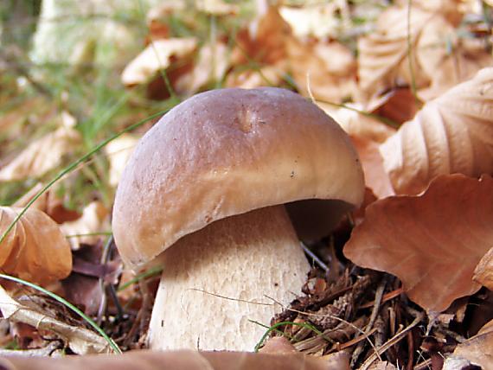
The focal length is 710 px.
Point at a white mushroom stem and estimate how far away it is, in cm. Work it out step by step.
Position in the image: (227, 282)
Edges: (150, 346), (292, 228)
Span in pixels = √((292 − 150)² + (346 − 228)²) = 185 px
Physical span ≈ 6.6 cm
Distance = focal length × physical span ÷ span in pixels = 710 × 6.6 ÷ 185 = 25.3 cm
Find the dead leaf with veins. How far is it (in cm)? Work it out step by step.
Position in the image: (444, 137)
Edges: (392, 182), (492, 96)
Span in pixels = √((492 − 392)² + (182 − 96)²) = 132 px
Physical span ≈ 5.1 cm
Distance = focal length × physical span ÷ span in pixels = 710 × 5.1 ÷ 132 = 27.4 cm
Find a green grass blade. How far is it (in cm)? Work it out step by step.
Position in the image: (276, 329)
Edges: (262, 335), (316, 328)
Span in pixels = √((316 − 262)² + (335 − 328)²) = 54 px
Physical span ≈ 1.8 cm
Distance = focal length × physical span ÷ span in pixels = 710 × 1.8 ÷ 54 = 23.7 cm
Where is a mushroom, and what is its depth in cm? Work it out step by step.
Position in the image: (229, 209)
Edges: (159, 349), (286, 90)
Span in pixels = √((286 − 159)² + (349 − 90)²) = 288 px
Physical span ≈ 9.9 cm
Distance = focal length × physical span ÷ span in pixels = 710 × 9.9 ÷ 288 = 24.4 cm
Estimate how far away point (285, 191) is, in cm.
22.9
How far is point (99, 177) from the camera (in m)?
0.48
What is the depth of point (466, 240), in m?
0.24
